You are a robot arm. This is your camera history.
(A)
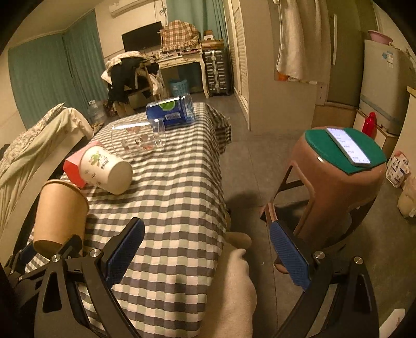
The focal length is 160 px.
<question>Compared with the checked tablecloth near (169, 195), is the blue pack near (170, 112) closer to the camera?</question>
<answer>No</answer>
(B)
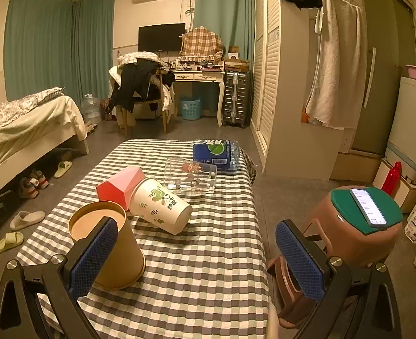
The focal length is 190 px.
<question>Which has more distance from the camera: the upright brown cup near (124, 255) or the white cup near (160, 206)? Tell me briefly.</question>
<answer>the white cup</answer>
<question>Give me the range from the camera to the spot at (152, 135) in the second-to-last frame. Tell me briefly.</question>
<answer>About 282 mm.</answer>
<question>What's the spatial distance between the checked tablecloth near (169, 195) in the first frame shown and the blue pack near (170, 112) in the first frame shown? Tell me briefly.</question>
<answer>It's about 220 mm.</answer>
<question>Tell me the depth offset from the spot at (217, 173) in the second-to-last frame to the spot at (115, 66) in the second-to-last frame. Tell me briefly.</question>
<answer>by 874 mm</answer>
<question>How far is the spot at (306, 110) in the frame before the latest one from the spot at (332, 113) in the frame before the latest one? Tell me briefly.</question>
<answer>approx 335 mm</answer>
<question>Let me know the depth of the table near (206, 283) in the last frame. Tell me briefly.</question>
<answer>Roughly 212 mm.</answer>
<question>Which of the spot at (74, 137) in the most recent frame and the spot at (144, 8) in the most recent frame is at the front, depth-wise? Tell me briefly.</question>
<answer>The spot at (74, 137) in the most recent frame, I think.</answer>
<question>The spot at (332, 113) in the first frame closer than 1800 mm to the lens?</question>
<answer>Yes</answer>
